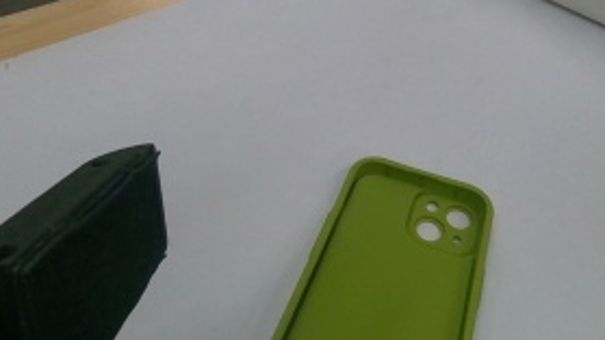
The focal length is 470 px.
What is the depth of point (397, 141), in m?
0.280
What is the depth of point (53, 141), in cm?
26.2
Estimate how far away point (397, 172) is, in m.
0.253
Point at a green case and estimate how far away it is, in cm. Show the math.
Location: (376, 321)
Opposite edges: (303, 272), (478, 304)
Span in the image = sqrt((478 - 303)**2 + (304 - 272)**2) = 178 px
Actual span ~ 7.7 cm
Depth = focal length * actual span / span in the image = 470 * 7.7 / 178 = 20.3 cm
